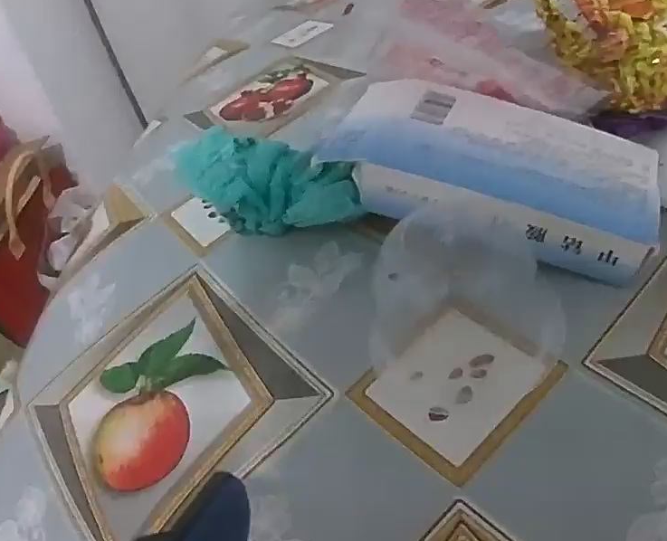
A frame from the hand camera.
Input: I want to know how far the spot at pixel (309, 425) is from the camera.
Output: 23.0 cm.
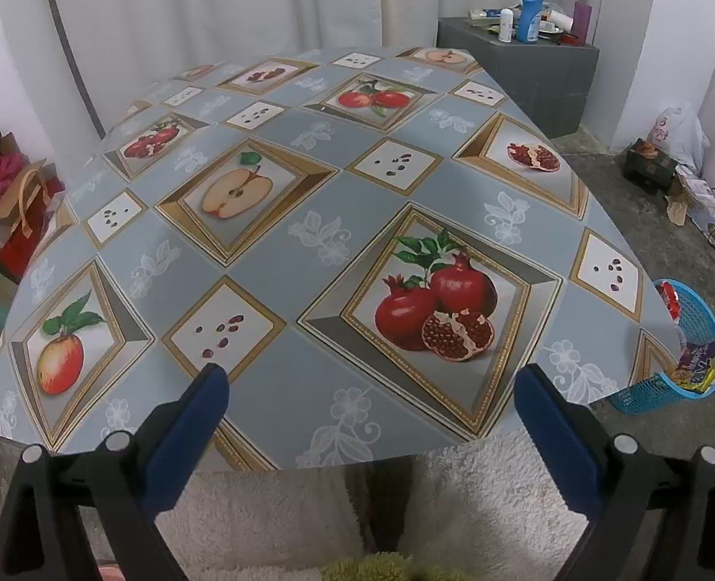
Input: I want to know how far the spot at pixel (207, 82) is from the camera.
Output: 46.3 cm.
